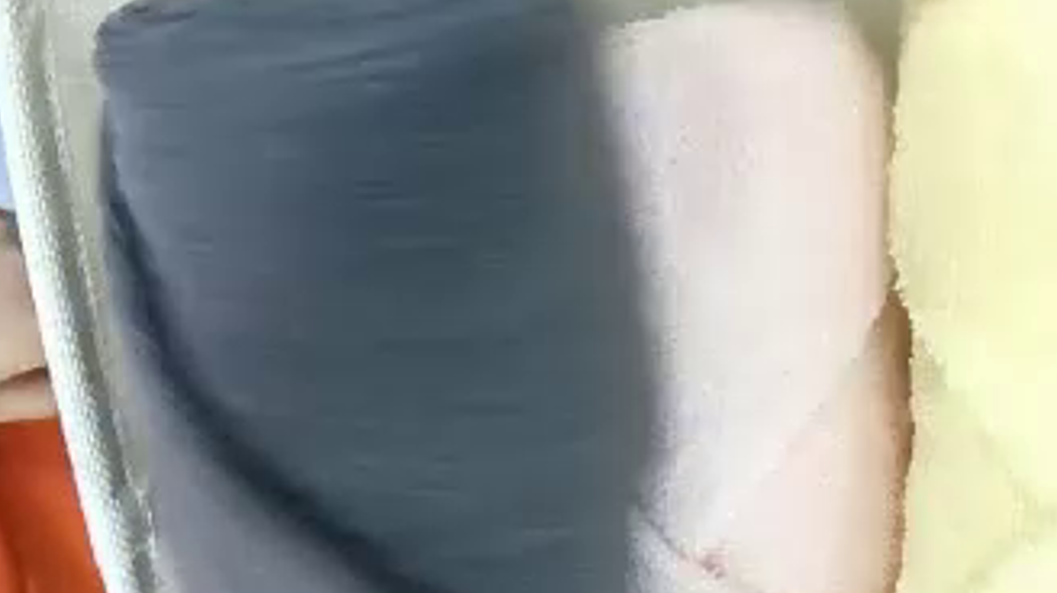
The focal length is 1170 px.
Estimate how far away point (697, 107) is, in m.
0.191
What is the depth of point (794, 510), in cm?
20.1
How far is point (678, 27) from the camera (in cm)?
19.1
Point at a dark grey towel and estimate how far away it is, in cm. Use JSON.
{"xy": [375, 262], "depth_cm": 18.7}
